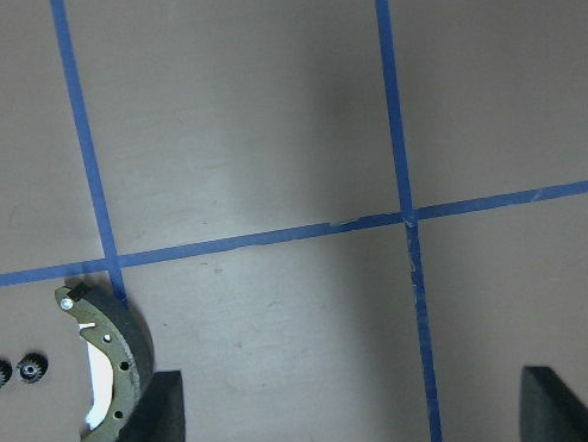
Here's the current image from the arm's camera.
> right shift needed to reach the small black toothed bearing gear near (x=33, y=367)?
No.
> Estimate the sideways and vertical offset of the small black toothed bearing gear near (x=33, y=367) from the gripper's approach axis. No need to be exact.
The gripper should go 232 millimeters left and 122 millimeters down.
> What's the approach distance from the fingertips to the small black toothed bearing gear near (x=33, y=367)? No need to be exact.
I'd say 268 millimeters.
